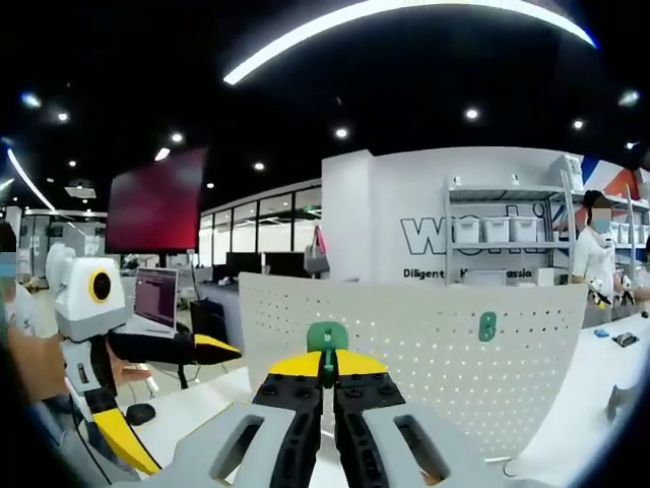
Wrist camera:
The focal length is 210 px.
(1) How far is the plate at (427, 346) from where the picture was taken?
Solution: approximately 0.27 m
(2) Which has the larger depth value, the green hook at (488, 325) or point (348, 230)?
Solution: point (348, 230)
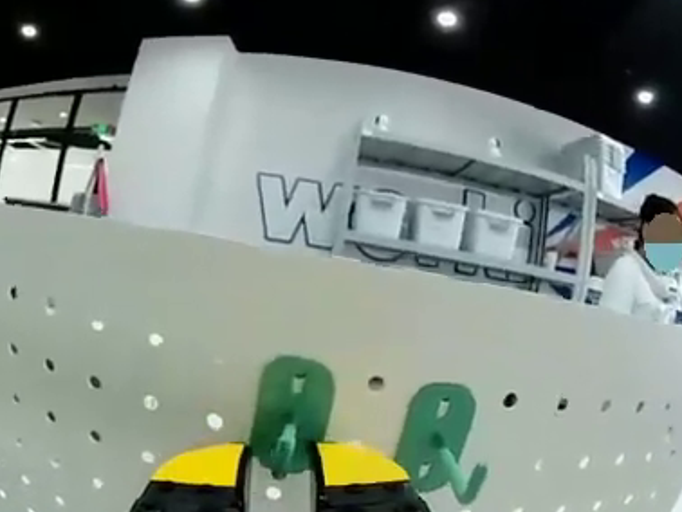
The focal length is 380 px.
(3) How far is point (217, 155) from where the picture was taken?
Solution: approximately 2.51 m
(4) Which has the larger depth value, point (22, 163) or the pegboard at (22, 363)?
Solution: point (22, 163)
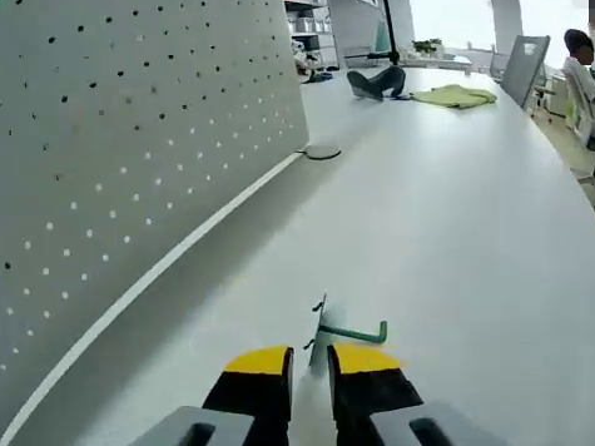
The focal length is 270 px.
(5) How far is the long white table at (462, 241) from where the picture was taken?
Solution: approximately 0.18 m
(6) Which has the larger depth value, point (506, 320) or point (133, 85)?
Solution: point (133, 85)
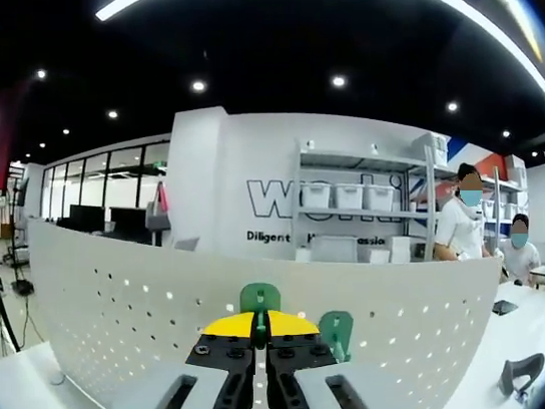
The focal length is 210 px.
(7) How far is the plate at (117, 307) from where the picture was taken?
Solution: approximately 0.15 m
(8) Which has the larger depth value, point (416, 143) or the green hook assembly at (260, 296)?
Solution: point (416, 143)
